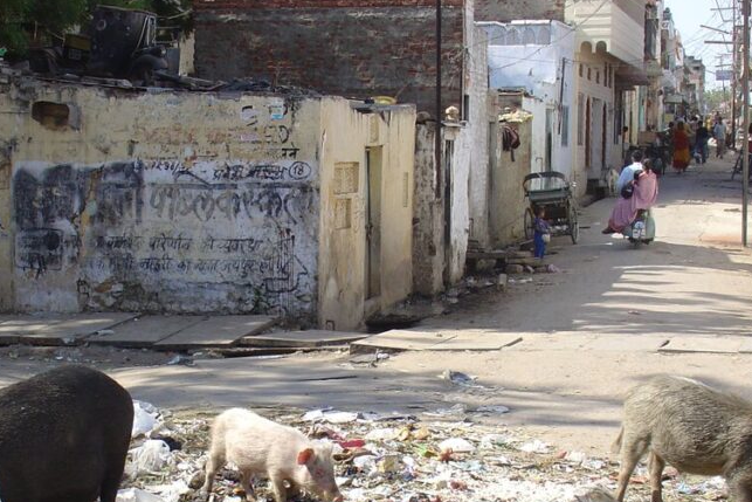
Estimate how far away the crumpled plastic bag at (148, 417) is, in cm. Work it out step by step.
Edge pixels: (138, 400), (138, 438)
Actual size ≈ 26.4 cm
Apparent size = 438 − 400 = 38 px
Focal length ≈ 1300 px
Depth = focal length × actual size ÷ apparent size = 1300 × 26.4 ÷ 38 = 903.2 cm
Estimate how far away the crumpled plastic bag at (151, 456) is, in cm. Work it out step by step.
Edge pixels: (129, 458), (171, 458)
Actual size ≈ 26.6 cm
Apparent size = 171 − 129 = 42 px
Depth = focal length × actual size ÷ apparent size = 1300 × 26.6 ÷ 42 = 823.3 cm
